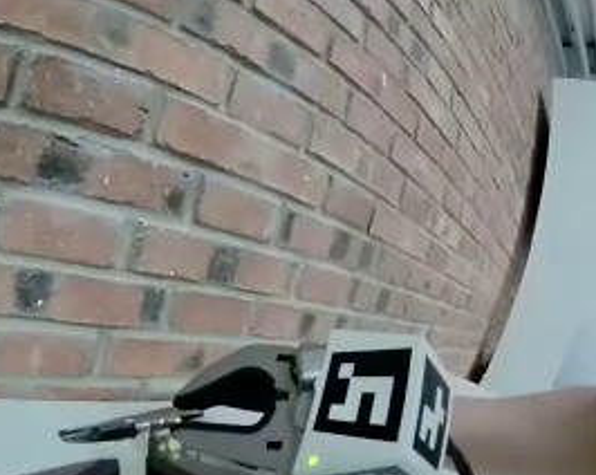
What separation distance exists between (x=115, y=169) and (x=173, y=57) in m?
0.12

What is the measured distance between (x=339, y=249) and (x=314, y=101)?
0.666 ft

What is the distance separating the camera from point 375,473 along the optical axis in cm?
16.2

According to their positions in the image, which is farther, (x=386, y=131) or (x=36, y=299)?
(x=386, y=131)

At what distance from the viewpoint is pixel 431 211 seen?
28.58 inches

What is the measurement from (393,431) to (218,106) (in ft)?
1.00

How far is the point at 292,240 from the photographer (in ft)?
1.45

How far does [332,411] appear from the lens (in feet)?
0.60

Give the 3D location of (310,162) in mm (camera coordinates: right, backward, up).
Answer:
(17, -441, 91)

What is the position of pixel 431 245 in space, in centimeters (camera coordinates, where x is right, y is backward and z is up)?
(27.6, -75.8, -1.1)

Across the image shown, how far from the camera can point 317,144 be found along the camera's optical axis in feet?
1.46

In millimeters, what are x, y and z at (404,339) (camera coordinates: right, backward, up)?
(61, -195, -53)

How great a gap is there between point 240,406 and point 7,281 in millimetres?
230

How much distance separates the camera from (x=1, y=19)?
174 mm

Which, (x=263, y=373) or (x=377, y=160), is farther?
(x=377, y=160)

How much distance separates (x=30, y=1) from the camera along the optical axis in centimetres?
18.9

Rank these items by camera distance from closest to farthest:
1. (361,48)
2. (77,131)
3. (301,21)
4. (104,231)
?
(77,131)
(104,231)
(301,21)
(361,48)

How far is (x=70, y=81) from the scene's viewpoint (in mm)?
223

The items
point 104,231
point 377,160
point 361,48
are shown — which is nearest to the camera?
point 104,231

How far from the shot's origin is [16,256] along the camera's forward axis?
20.6 centimetres

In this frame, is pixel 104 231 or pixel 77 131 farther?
pixel 104 231

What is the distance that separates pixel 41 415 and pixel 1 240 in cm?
16.8

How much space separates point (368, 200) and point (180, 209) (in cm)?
31.7
